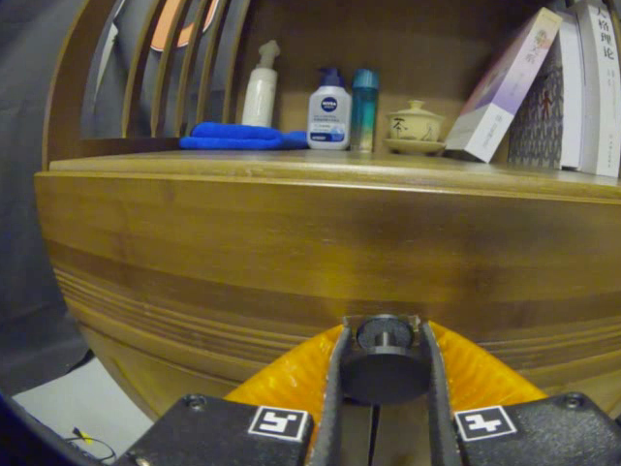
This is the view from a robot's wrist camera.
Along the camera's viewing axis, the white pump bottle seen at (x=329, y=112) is 40 cm out.
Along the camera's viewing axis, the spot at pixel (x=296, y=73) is 43 cm out.
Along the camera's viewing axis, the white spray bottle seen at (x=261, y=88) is 41 cm out.
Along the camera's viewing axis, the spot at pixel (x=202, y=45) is 34 cm out.
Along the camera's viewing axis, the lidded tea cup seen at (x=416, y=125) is 35 cm out.
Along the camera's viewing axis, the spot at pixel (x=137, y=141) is 29 cm out.
